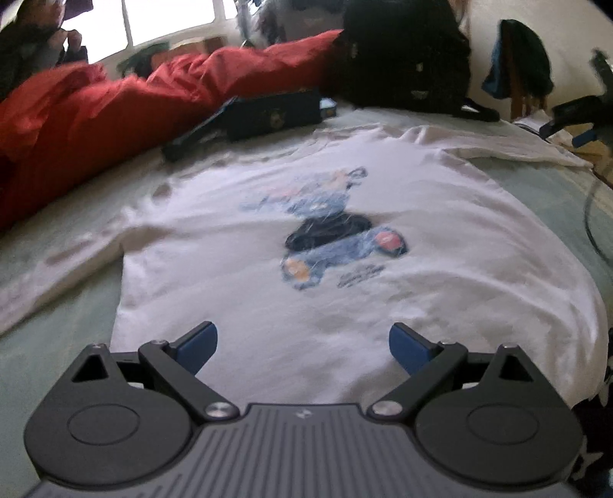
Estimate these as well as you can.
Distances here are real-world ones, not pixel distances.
distance between pixel (500, 442) and pixel (520, 206): 29.2 cm
sensor-to-pixel (500, 442) distance: 4.0 cm
pixel (386, 380) depth (from camera): 14.2 cm
depth margin pixel (113, 180) over pixel (520, 206): 28.4 cm
estimated depth of pixel (326, 282): 20.5 cm
